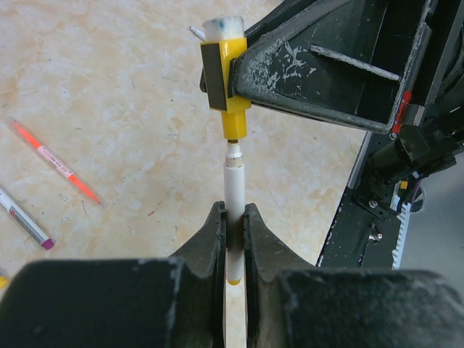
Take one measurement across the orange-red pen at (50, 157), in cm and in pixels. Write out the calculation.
True size: about 14.3 cm
Endpoints: (10, 120), (100, 202)
Apparent size = sqrt((100 - 10)^2 + (202 - 120)^2) = 122 px
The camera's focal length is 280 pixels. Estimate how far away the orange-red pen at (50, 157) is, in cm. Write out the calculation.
Distance = focal length * true size / apparent size = 280 * 14.3 / 122 = 32.8 cm
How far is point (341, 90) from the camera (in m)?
0.120
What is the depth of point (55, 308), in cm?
3.2
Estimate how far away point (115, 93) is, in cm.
38.9
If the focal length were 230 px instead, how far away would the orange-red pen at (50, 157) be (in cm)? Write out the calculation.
Distance = focal length * true size / apparent size = 230 * 14.3 / 122 = 27.0 cm
